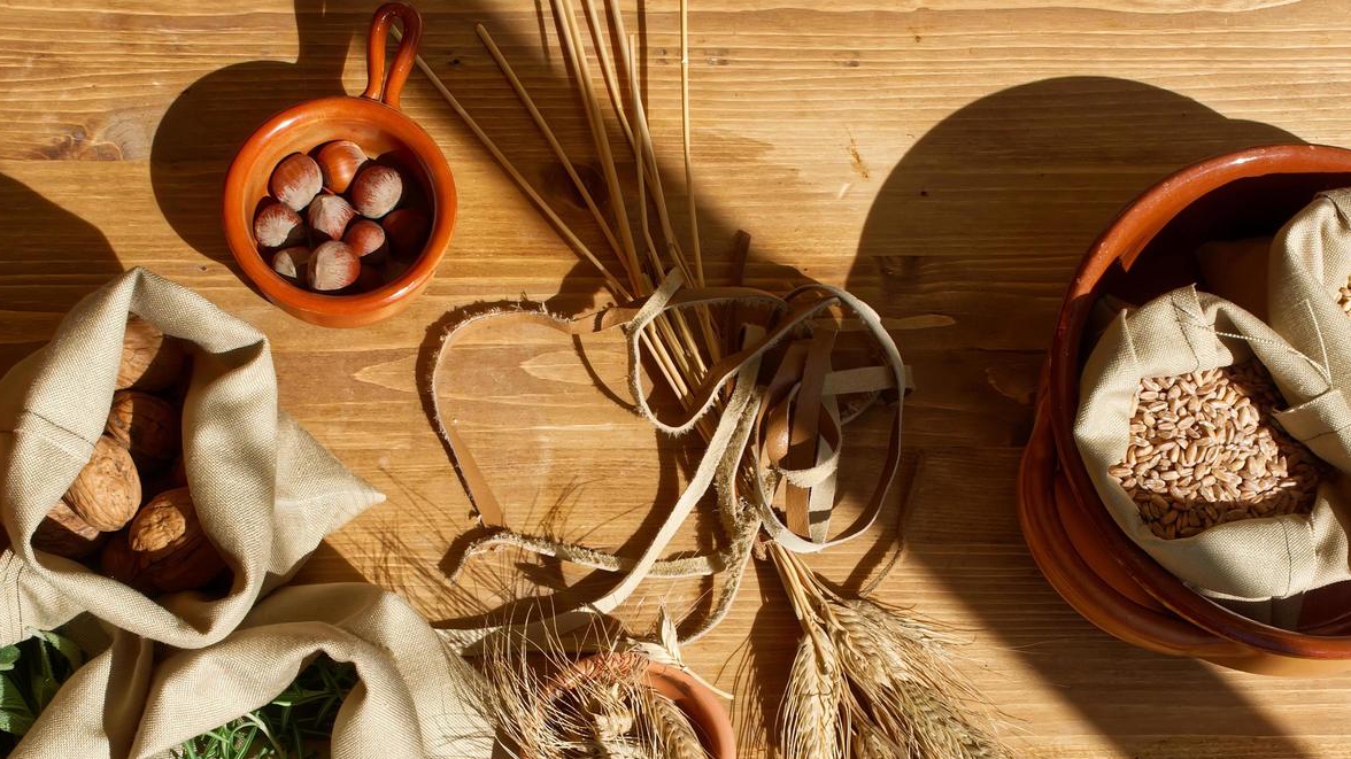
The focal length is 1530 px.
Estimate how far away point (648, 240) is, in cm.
63.9
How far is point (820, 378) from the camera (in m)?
0.626
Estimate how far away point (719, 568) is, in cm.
64.6
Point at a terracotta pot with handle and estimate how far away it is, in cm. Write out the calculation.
Position in the image: (378, 142)
Endpoints: (299, 315), (407, 6)
Size in the image = √((407 - 299)² + (315 - 6)²) = 327 px
Physical size ≈ 13.0 cm
Depth = focal length · physical size / size in the image = 1530 · 13.0 / 327 = 60.8 cm
